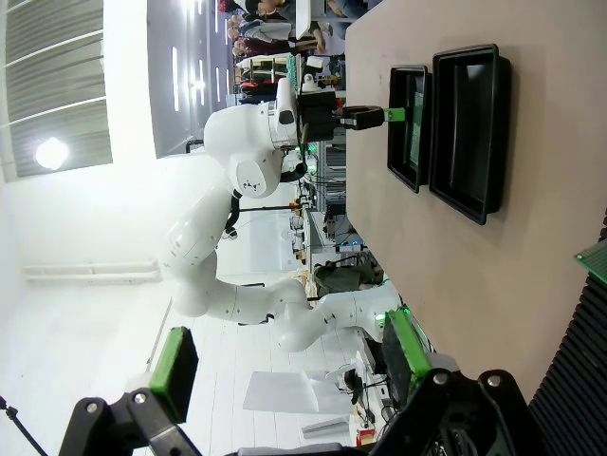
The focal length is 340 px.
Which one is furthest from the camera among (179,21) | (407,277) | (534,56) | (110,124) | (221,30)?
(221,30)

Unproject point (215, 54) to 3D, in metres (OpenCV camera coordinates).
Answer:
(-1.893, -3.792, 6.347)

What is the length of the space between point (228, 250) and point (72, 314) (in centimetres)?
250.8

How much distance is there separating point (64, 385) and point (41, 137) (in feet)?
10.68

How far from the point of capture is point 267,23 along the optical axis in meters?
4.54

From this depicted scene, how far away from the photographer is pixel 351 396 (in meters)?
1.24

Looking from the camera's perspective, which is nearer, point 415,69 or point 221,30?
point 415,69

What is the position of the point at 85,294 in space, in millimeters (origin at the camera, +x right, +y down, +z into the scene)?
(-3078, 828, 4065)

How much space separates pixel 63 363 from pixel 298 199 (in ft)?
9.83

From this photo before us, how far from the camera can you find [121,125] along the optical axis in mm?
3755

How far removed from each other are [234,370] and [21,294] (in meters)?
3.62

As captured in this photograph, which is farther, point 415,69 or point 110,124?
point 110,124

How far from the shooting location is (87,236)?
164.23 inches

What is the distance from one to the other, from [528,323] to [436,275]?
22.1 cm

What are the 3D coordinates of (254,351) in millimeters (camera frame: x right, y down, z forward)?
(-531, 1192, 3389)

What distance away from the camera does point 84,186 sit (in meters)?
3.93

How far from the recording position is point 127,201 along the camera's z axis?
4139 mm

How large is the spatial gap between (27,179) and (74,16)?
2.33m

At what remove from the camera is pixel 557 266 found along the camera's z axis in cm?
25.4

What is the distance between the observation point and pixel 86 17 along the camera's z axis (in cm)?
312.3

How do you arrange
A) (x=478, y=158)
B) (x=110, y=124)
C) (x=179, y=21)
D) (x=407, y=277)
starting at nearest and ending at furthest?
(x=478, y=158) → (x=407, y=277) → (x=110, y=124) → (x=179, y=21)

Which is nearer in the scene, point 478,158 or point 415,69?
point 478,158

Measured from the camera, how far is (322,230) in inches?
129.96
